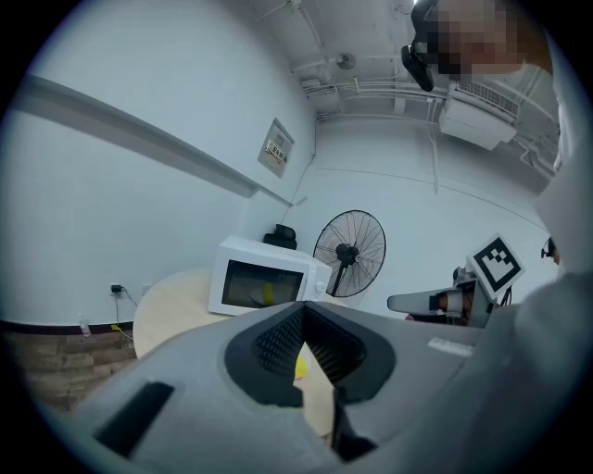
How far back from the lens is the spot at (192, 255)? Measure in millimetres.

around 1039 millimeters

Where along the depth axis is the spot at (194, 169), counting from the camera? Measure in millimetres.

around 898 millimeters

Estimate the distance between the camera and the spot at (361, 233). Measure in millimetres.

around 1181 millimeters

